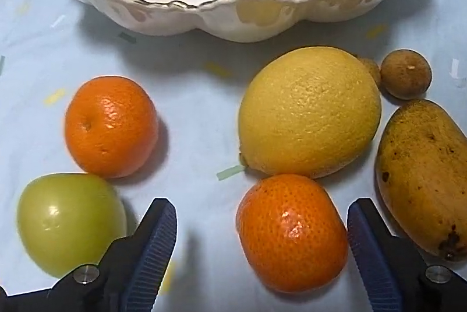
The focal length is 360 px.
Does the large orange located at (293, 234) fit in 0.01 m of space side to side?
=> no
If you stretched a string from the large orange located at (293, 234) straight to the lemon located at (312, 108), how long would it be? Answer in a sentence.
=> I get 0.045 m.
